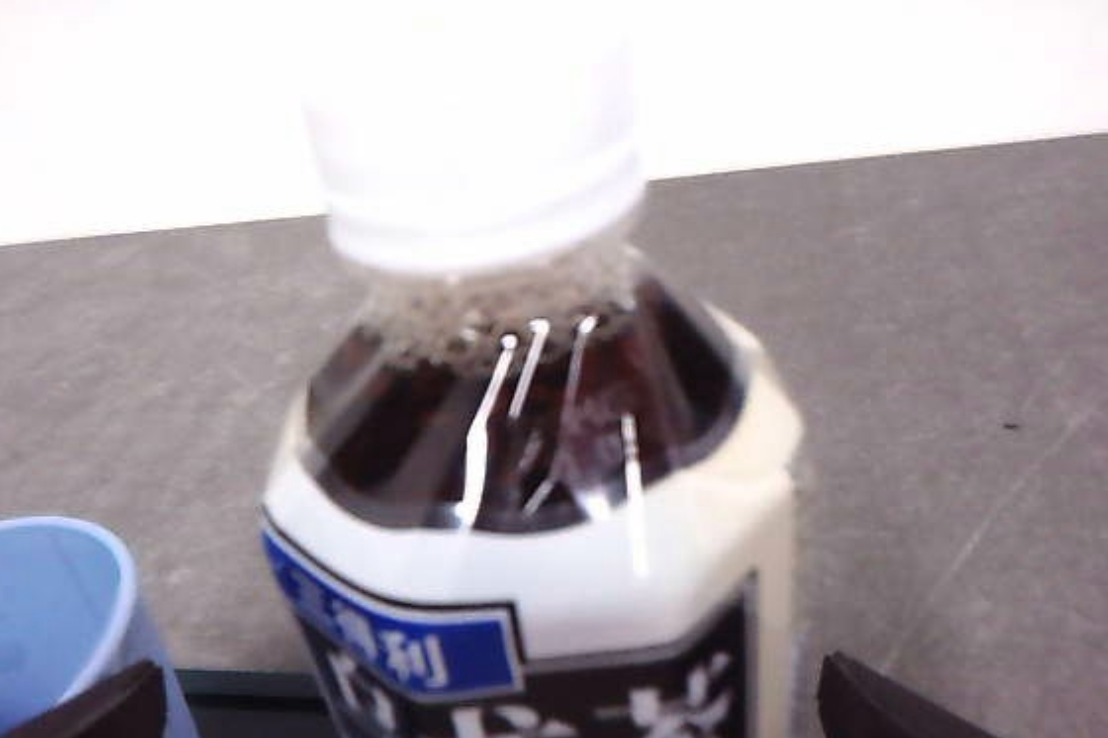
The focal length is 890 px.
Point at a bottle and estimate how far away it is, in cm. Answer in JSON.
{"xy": [535, 596], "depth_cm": 8.0}
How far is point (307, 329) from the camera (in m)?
0.51
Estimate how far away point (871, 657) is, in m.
0.27
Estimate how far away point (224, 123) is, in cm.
59.6
